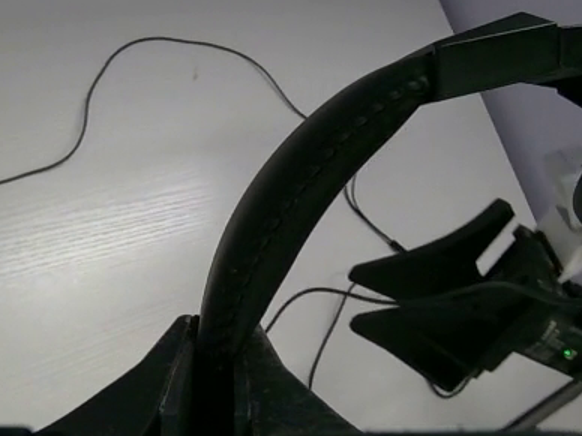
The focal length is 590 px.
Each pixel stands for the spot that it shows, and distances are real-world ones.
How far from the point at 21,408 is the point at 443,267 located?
14.01 inches

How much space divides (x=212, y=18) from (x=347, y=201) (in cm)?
26.5

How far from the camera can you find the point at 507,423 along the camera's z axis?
0.732 metres

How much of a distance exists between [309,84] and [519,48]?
63.6 cm

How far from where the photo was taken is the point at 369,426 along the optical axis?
62.8cm

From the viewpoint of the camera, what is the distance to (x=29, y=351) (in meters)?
0.476

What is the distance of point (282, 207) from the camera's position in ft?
0.370

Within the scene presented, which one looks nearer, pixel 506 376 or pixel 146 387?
pixel 146 387

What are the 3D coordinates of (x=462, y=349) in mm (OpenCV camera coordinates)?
(112, 87, 390)

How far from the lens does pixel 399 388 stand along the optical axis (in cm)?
66.3

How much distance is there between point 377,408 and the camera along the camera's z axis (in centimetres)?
64.0

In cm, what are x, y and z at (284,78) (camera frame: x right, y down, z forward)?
(-1.0, -16.6, 72.1)

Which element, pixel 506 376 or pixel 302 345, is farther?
pixel 506 376

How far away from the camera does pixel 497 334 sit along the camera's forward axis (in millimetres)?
380

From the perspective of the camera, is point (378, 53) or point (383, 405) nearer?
point (383, 405)

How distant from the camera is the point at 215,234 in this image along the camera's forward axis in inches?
23.85

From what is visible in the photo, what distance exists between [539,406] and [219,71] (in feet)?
1.912

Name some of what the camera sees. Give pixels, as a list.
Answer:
- thin cable (96, 80)
